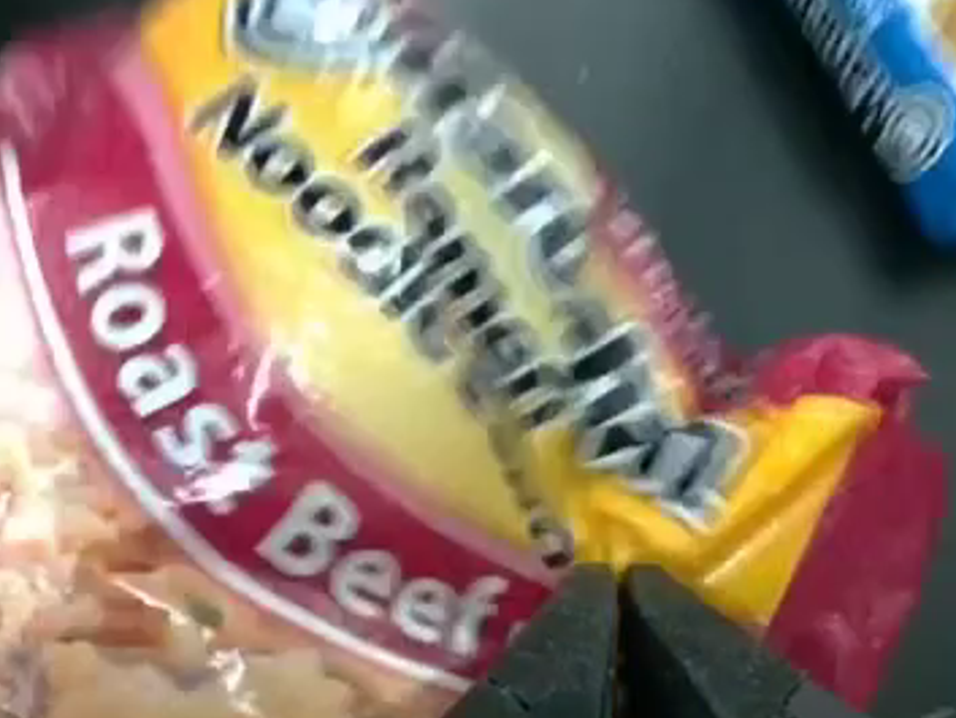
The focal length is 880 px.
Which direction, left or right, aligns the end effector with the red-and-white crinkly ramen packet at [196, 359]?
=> left
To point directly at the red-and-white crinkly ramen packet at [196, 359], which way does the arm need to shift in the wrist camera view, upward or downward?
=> up
